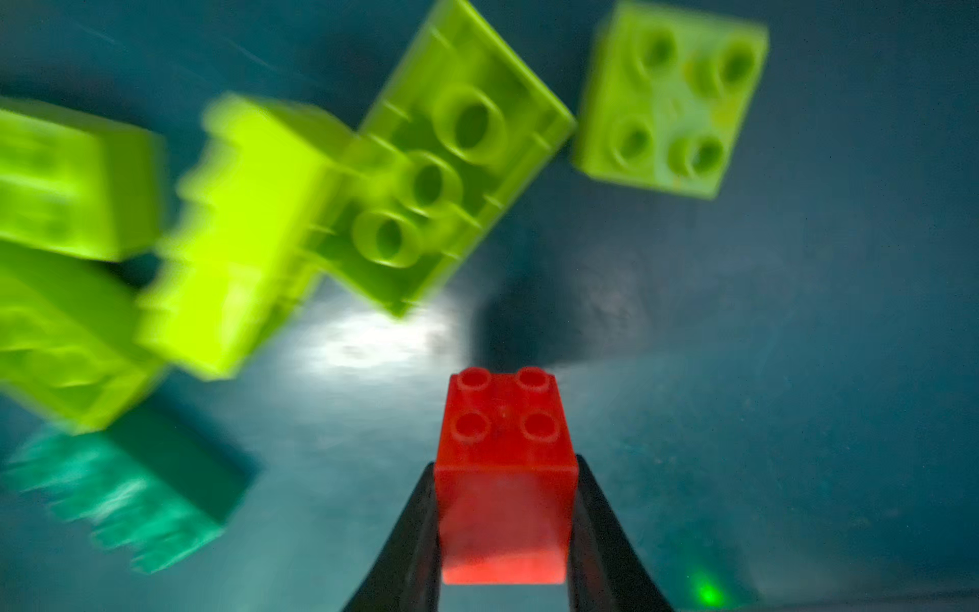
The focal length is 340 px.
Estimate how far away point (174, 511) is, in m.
0.13
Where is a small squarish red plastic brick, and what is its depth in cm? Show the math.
Location: (505, 462)
Edges: (435, 476), (577, 476)
Span in pixels = 577 - 435 = 142 px
Actual span ≈ 3.1 cm
Depth = focal length * actual span / span in pixels = 340 * 3.1 / 142 = 7.4 cm
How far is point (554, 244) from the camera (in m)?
0.11
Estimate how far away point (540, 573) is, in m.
0.09
